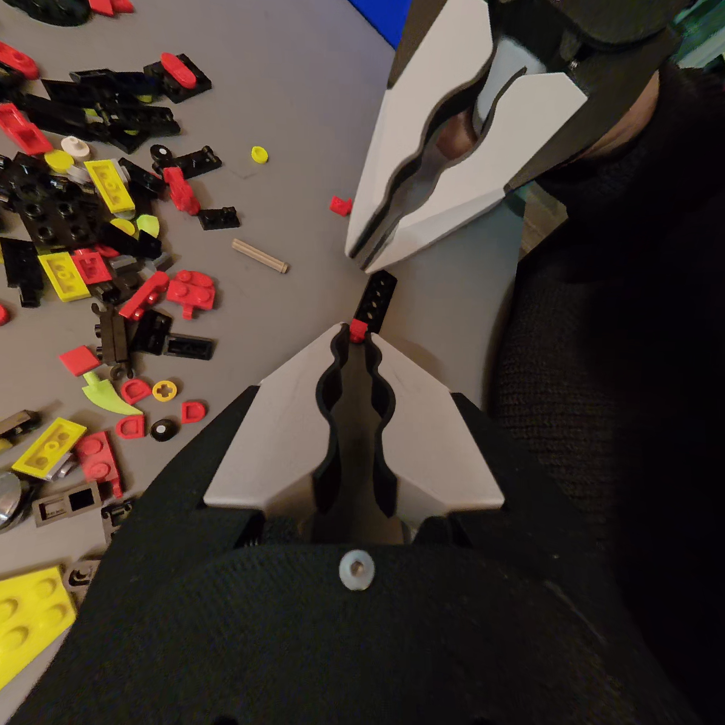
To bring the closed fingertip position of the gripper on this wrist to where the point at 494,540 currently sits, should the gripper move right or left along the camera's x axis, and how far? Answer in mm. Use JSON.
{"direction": "right", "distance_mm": 25}

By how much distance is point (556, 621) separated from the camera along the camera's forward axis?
4.5cm

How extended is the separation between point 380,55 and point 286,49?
8.5cm

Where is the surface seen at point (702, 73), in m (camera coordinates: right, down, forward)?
(0.209, -0.177, 0.187)

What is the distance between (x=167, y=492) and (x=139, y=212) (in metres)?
0.114

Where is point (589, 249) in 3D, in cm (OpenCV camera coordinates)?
(16.9, -8.4, 22.6)

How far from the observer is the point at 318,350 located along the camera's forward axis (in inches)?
4.50

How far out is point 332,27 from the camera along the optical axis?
0.209 meters

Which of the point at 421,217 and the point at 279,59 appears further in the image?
the point at 279,59

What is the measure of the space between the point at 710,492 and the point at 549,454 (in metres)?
0.055

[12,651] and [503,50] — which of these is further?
[503,50]

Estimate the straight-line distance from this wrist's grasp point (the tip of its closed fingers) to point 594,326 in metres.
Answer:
0.144

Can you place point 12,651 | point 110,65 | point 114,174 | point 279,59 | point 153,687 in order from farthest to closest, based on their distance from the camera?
1. point 279,59
2. point 110,65
3. point 114,174
4. point 12,651
5. point 153,687

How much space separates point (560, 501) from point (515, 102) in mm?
138

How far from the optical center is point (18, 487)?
0.085 metres

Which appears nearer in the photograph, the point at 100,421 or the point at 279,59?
the point at 100,421

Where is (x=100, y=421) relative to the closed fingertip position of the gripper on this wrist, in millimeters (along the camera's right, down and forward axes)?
(-89, 34, -50)

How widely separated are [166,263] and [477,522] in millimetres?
140

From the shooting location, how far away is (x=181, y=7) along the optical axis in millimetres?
154

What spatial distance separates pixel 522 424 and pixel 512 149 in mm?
129

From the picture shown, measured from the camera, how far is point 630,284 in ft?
0.620

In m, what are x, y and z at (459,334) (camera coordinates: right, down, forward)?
(0.065, -0.019, 0.203)

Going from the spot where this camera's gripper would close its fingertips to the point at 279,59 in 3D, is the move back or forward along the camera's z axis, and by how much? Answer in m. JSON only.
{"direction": "forward", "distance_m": 0.026}

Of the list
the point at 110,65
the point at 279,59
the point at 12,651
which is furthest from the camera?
the point at 279,59

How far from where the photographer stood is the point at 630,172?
0.665 ft

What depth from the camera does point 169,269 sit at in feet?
0.407

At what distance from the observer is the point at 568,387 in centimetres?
16.6
